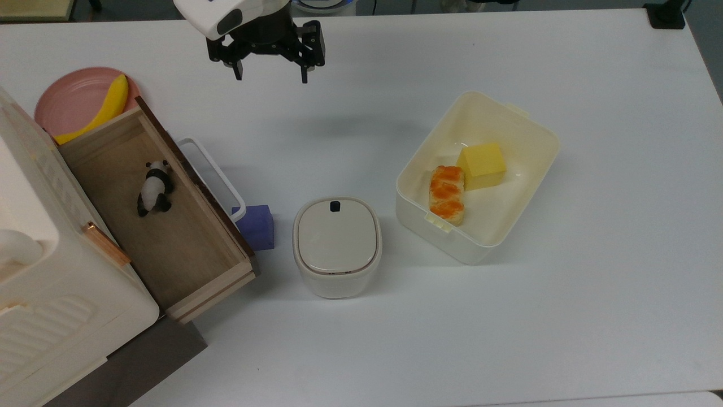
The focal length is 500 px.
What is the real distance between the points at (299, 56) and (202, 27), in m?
0.171
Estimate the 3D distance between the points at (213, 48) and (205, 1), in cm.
13.9
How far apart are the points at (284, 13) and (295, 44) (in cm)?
8.4
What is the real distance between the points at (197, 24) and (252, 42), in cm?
9.1
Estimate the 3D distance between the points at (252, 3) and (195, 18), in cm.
6.0
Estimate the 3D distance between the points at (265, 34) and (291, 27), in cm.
4.4
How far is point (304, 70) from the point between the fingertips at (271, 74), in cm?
5.4
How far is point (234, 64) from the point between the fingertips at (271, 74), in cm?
5.9
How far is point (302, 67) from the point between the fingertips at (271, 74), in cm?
6.2
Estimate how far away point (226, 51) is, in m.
0.667
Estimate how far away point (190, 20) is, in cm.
51.5
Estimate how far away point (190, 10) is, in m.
0.511
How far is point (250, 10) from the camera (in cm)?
52.6
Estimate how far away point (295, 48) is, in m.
0.655
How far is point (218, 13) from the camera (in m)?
0.506
